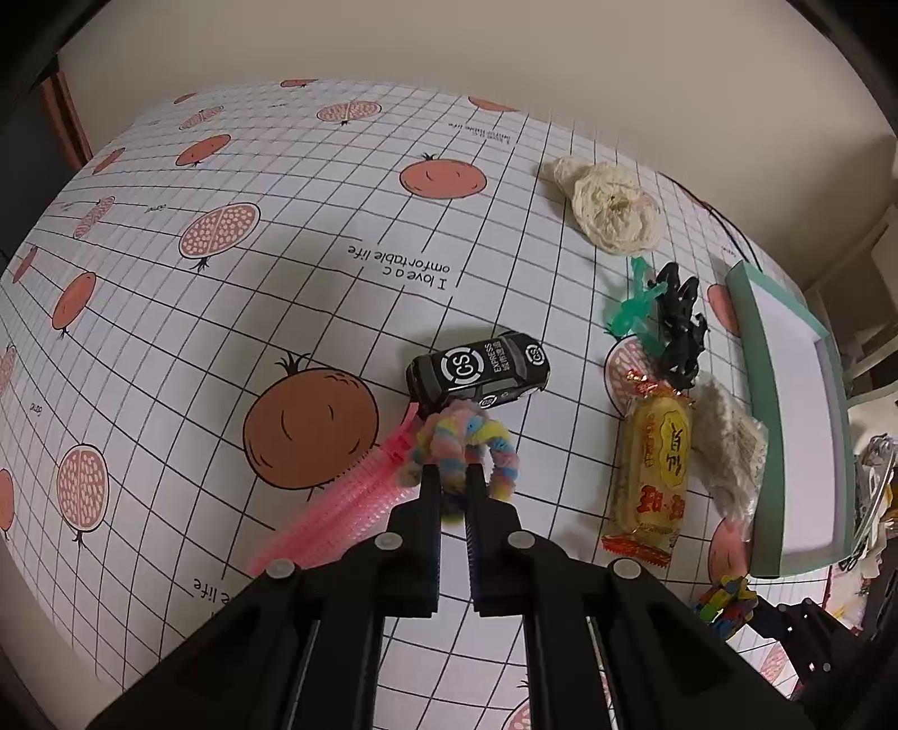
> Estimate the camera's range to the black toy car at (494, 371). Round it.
15 centimetres.
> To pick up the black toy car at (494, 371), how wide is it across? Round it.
3 centimetres.
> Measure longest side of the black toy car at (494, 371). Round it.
7 centimetres.
